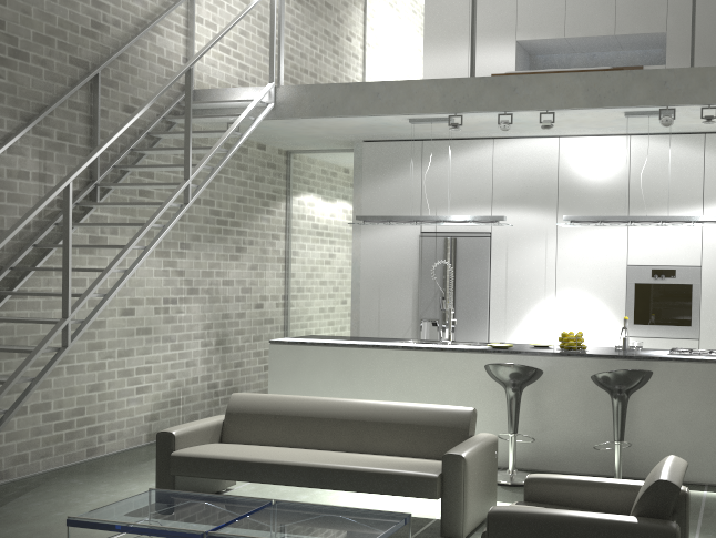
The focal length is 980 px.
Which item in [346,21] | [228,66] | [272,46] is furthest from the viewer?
[346,21]

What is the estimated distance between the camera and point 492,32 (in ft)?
39.9

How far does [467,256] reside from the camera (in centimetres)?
1001

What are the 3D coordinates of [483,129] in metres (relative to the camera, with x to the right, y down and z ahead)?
(1.22, -1.35, 9.48)

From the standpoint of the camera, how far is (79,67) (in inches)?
318

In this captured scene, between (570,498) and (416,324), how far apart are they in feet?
17.6

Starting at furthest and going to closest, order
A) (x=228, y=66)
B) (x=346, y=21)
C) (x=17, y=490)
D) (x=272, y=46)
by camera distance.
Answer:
(x=346, y=21), (x=228, y=66), (x=272, y=46), (x=17, y=490)

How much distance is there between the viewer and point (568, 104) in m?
8.20

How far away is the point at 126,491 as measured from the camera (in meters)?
7.05

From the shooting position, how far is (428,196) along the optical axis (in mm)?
10219

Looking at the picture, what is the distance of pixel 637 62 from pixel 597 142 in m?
3.25

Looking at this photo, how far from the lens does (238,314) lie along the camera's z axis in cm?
1053

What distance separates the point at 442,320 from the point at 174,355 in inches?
106

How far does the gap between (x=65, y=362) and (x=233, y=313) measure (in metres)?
2.69

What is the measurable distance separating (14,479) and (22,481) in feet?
0.22

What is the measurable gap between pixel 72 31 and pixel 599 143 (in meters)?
4.91

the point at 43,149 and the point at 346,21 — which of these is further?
the point at 346,21

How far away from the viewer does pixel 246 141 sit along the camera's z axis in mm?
10654

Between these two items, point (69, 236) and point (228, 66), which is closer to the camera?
point (69, 236)

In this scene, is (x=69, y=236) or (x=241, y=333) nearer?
(x=69, y=236)

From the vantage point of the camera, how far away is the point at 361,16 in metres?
13.7

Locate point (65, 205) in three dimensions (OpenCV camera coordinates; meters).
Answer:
(-1.88, -0.41, 6.54)

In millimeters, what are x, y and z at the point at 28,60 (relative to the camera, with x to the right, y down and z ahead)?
(-2431, -1538, 7531)
